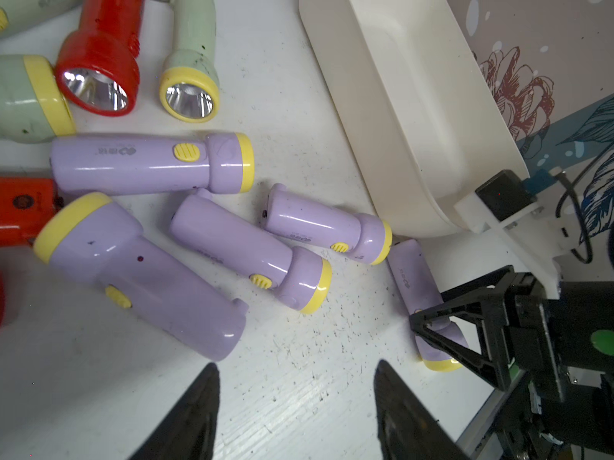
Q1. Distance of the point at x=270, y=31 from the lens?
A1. Roughly 30.5 centimetres.

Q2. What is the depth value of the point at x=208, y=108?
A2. Roughly 21.0 centimetres.

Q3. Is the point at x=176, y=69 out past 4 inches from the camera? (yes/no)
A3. Yes.

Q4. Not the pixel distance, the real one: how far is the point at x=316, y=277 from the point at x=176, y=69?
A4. Roughly 17.6 centimetres.

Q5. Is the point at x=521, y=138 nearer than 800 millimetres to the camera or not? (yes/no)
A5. Yes.

